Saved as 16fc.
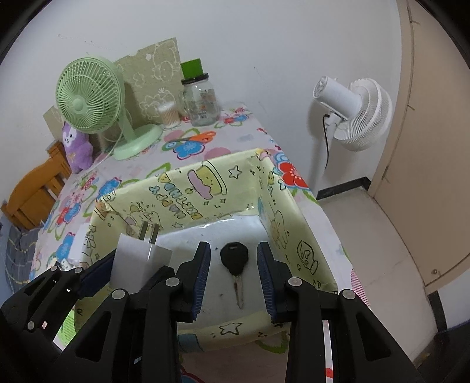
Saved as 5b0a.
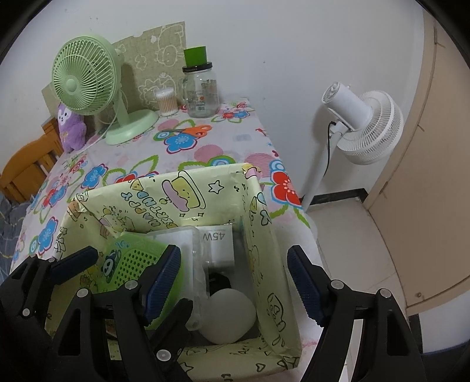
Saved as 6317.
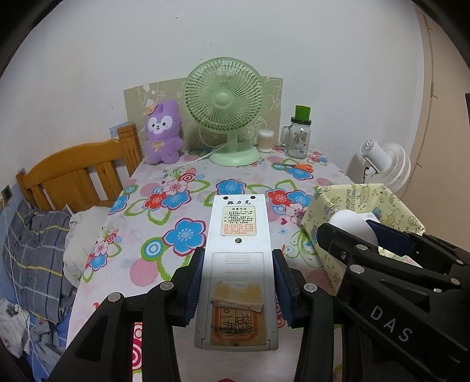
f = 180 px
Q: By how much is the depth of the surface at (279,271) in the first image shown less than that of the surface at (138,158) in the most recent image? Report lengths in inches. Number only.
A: 20.5
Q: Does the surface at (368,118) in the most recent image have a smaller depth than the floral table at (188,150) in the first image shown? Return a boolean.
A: false
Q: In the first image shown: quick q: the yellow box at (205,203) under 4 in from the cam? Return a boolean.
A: false
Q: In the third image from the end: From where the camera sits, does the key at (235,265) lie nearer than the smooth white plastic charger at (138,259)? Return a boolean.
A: false
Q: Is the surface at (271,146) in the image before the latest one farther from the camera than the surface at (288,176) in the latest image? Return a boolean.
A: false
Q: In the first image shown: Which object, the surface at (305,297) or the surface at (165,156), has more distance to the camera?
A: surface at (165,156)
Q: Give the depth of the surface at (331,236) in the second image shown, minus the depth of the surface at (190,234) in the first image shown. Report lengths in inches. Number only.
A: 29.9
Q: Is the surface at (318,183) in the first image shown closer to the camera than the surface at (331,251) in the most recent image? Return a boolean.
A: false
